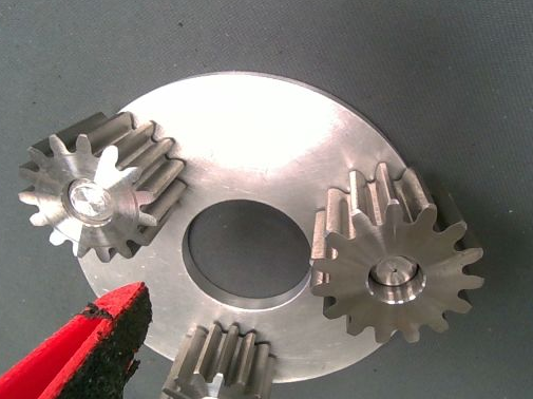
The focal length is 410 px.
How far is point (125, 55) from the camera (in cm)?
13.4
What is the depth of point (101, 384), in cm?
7.5
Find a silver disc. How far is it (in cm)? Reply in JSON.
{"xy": [264, 138], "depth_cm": 13.6}
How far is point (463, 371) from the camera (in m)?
0.186
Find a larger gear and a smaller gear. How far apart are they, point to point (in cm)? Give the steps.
Larger gear: pixel (387, 272), depth: about 12.5 cm
Smaller gear: pixel (216, 386), depth: about 15.3 cm
Gap across the image: about 7.7 cm
Depth gap = 15.3 - 12.5 = 2.8 cm
Straight-line distance = sqrt(gap across the image^2 + depth gap^2) = sqrt(7.7^2 + 2.8^2) = 8.2 cm
